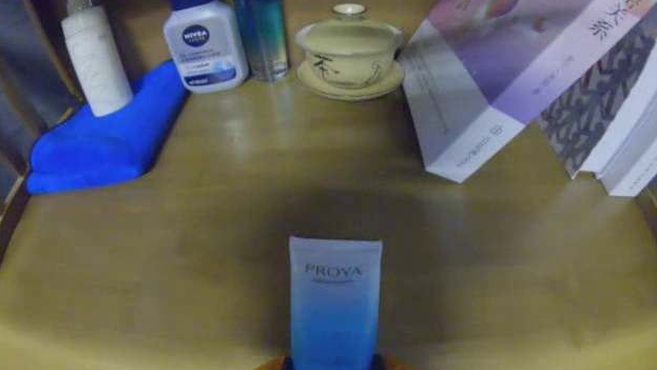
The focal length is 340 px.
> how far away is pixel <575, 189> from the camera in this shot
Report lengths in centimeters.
19.8 centimeters
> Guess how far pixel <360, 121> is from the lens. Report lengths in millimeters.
251 millimeters
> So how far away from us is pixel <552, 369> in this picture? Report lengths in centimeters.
11.9 centimeters
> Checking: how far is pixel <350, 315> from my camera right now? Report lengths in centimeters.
11.7 centimeters
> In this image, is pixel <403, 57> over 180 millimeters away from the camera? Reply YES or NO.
YES
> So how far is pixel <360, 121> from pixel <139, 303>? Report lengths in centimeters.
20.4 centimeters
